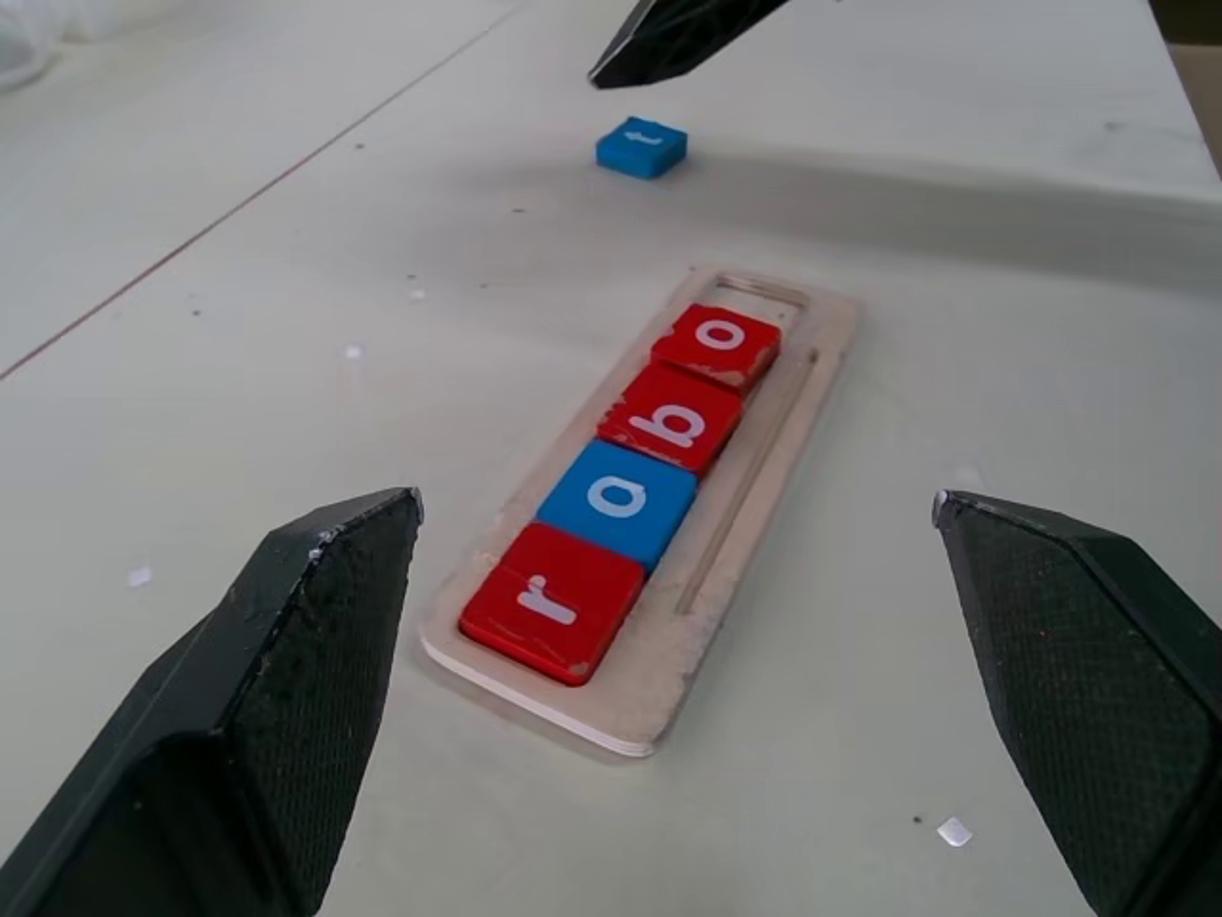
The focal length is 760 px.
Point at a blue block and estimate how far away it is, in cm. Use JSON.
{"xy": [621, 501], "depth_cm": 18.5}
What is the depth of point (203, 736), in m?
0.056
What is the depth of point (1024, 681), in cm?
8.0
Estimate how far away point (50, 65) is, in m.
0.392
